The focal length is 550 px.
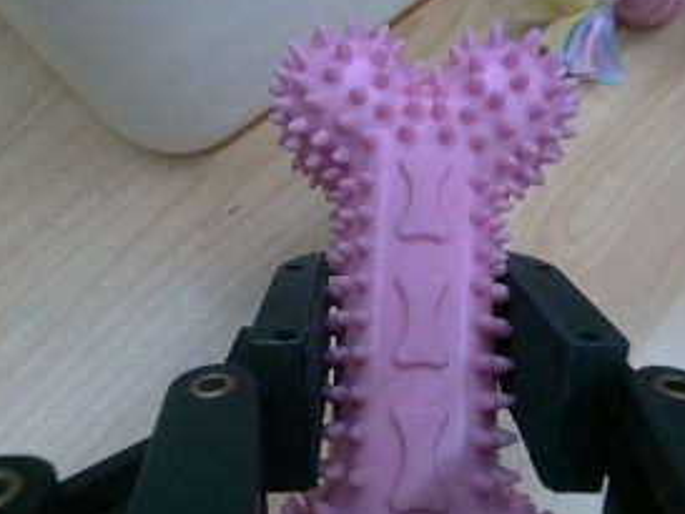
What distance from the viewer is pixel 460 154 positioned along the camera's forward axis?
0.283 ft

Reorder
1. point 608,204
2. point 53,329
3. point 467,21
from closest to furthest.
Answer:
point 53,329 < point 608,204 < point 467,21

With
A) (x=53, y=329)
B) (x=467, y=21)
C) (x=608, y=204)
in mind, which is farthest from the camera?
(x=467, y=21)

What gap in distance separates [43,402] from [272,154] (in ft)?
0.421

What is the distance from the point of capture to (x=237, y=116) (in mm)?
219

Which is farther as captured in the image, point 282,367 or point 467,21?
point 467,21

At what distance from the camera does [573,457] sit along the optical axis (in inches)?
2.96

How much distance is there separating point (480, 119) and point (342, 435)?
0.175 ft

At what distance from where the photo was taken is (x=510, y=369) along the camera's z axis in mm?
86

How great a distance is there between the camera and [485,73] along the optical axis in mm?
88

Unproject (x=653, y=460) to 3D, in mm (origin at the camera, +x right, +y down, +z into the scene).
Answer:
(35, 23, 59)

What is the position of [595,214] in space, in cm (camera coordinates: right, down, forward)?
(10.5, -1.8, 22.3)

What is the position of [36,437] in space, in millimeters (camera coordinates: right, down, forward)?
(-106, 63, 190)

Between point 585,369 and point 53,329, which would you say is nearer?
point 585,369

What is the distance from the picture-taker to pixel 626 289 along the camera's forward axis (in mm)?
211

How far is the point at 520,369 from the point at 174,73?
0.488ft

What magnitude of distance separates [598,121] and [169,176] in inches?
7.44

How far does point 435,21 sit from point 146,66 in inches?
5.88

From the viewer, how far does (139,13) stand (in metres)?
0.156

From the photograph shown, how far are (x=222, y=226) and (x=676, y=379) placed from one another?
180 mm

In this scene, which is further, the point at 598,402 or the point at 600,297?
the point at 600,297

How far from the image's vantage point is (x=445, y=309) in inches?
3.22

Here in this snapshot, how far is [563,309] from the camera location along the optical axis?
80mm
